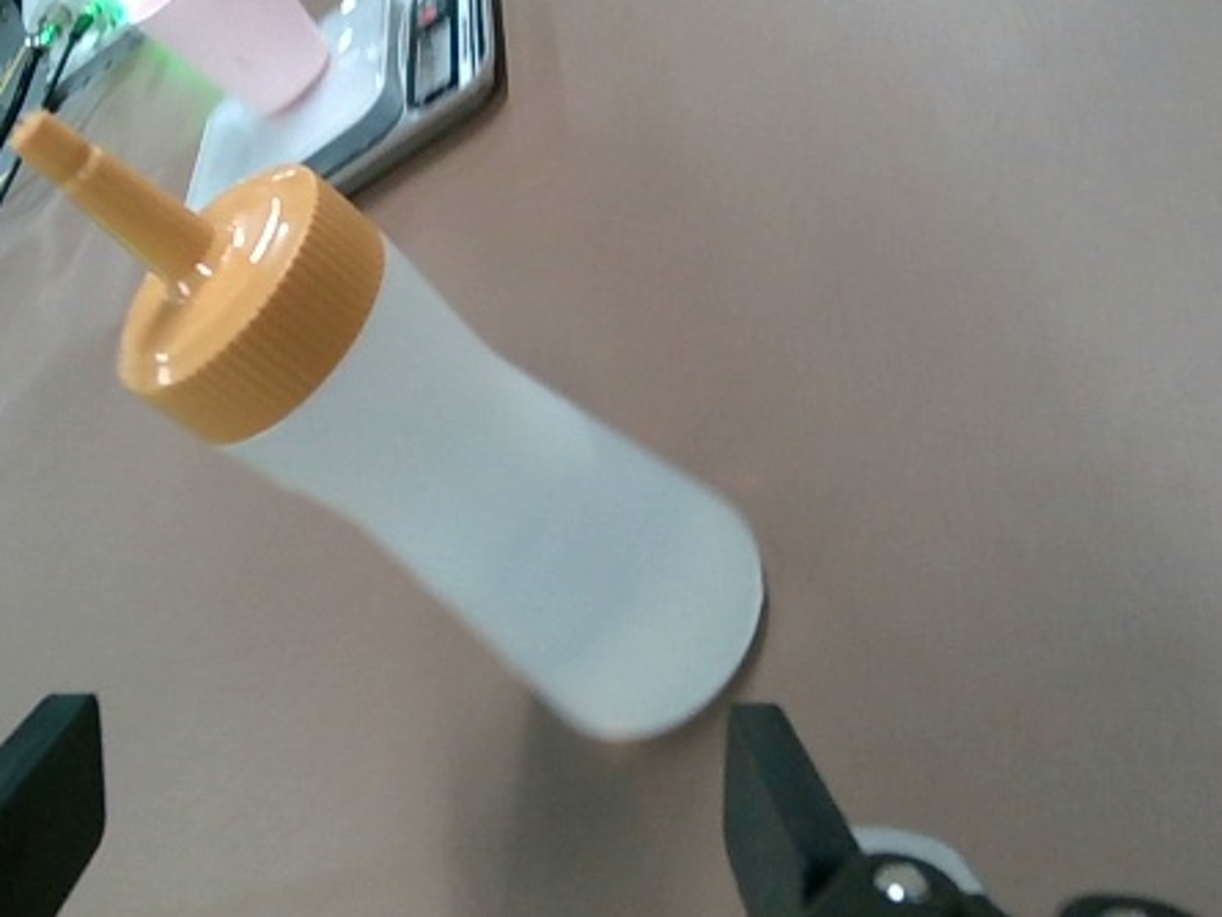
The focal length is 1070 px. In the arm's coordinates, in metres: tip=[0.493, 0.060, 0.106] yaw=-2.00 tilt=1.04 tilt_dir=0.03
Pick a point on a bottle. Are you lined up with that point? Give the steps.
Bottle: pixel (286, 333)
Where the gripper would land, going straight down: (758, 898)
Offset right in the picture: about 0.002 m
Offset up in the picture: about 0.051 m
Picture right, in the arm's axes = (cos(yaw), sin(yaw)) = (cos(-2.00), sin(-2.00)) = (-0.416, -0.909)
Picture up, in the arm's axes = (-sin(yaw), cos(yaw)) = (0.909, -0.416)
Move = offset right * picture right + offset up * picture up = 0.002 * (-0.416, -0.909) + 0.051 * (0.909, -0.416) = (0.046, -0.023) m
Target = tip + move = (0.493, 0.060) + (0.046, -0.023) = (0.539, 0.037) m
Length of the move = sqrt(0.046^2 + (-0.023)^2) = 0.051 m
Lined up (within 0.02 m)? 0.051 >= 0.02, so no
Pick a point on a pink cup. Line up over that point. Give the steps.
Pink cup: pixel (215, 4)
Where the gripper would land, going straight down: (758, 898)
Offset right in the picture: about -0.155 m
Offset up in the picture: about 0.409 m
Picture right, in the arm's axes = (cos(yaw), sin(yaw)) = (cos(-2.00), sin(-2.00)) = (-0.416, -0.909)
Picture up, in the arm's axes = (-sin(yaw), cos(yaw)) = (0.909, -0.416)
Move = offset right * picture right + offset up * picture up = -0.155 * (-0.416, -0.909) + 0.409 * (0.909, -0.416) = (0.436, -0.029) m
Target = tip + move = (0.493, 0.060) + (0.436, -0.029) = (0.929, 0.031) m
Length of the move = sqrt(0.436^2 + (-0.029)^2) = 0.437 m
Lined up before moving (within 0.02 m)? 0.437 >= 0.02, so no
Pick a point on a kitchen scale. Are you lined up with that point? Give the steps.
Kitchen scale: pixel (410, 72)
Where the gripper would land, going straight down: (758, 898)
Offset right in the picture: about -0.099 m
Offset up in the picture: about 0.396 m
Picture right, in the arm's axes = (cos(yaw), sin(yaw)) = (cos(-2.00), sin(-2.00)) = (-0.416, -0.909)
Picture up, in the arm's axes = (-sin(yaw), cos(yaw)) = (0.909, -0.416)
Move = offset right * picture right + offset up * picture up = -0.099 * (-0.416, -0.909) + 0.396 * (0.909, -0.416) = (0.401, -0.075) m
Target = tip + move = (0.493, 0.060) + (0.401, -0.075) = (0.894, -0.015) m
Length of the move = sqrt(0.401^2 + (-0.075)^2) = 0.408 m
Lined up (within 0.02 m)? 0.408 >= 0.02, so no
